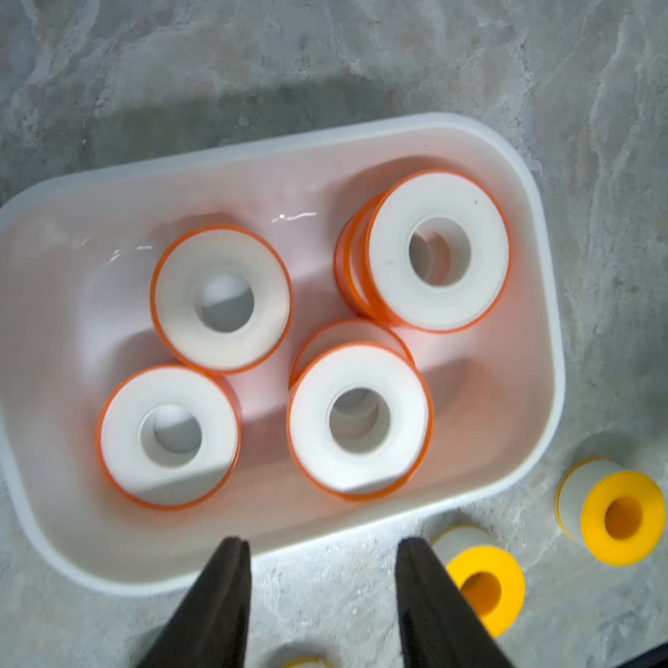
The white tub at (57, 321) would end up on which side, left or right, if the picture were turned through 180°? right
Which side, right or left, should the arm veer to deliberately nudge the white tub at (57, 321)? left
